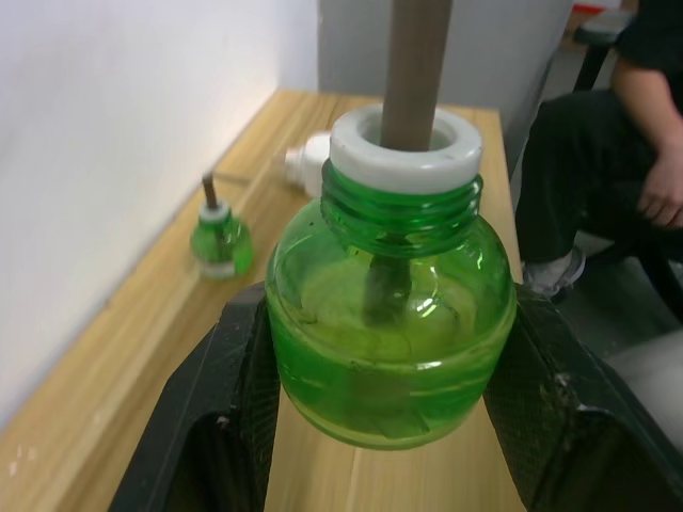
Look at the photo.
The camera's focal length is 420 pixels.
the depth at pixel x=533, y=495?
6.7 centimetres
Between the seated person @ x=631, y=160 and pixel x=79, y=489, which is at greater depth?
the seated person @ x=631, y=160
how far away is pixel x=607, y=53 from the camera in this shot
83.7 centimetres
